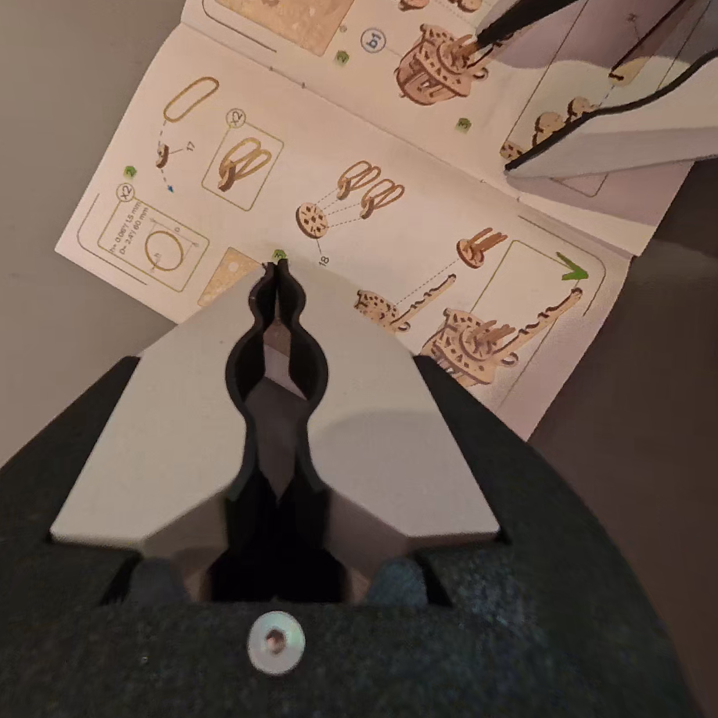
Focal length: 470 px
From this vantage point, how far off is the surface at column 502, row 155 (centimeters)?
Approximately 15.2 centimeters.

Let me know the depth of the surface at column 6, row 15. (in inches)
Approximately 5.3 inches.

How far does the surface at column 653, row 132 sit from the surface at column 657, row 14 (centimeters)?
Approximately 6.5 centimeters.

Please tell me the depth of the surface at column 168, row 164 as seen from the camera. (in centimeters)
Approximately 14.4 centimeters.

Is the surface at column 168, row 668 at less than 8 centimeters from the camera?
Yes.

